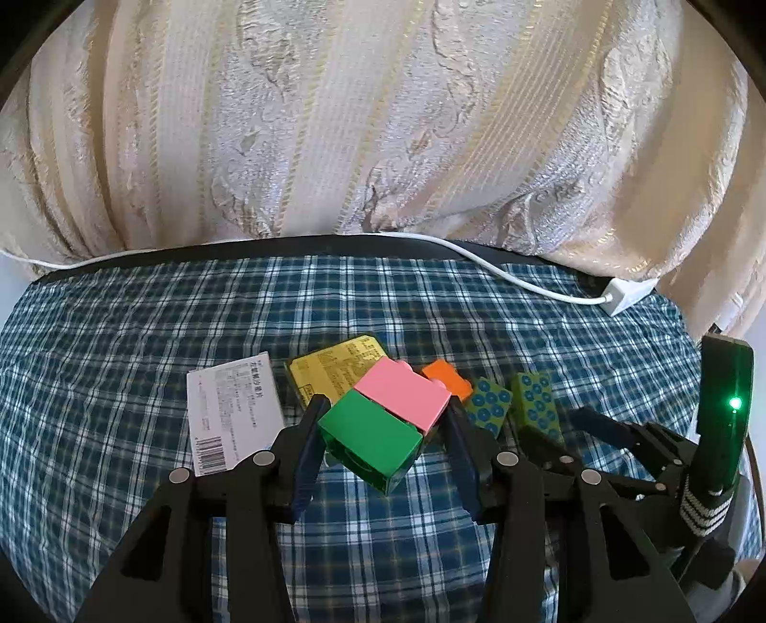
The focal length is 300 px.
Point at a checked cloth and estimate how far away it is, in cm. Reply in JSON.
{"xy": [144, 336], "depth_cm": 20.5}
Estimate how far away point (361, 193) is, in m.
0.284
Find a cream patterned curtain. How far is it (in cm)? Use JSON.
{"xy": [359, 120], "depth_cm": 22.8}
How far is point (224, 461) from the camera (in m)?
0.137
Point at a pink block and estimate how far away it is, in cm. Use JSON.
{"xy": [405, 391], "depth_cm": 10.5}
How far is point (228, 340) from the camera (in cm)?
21.8
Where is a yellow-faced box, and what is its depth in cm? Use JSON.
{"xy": [335, 372], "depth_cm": 17.5}
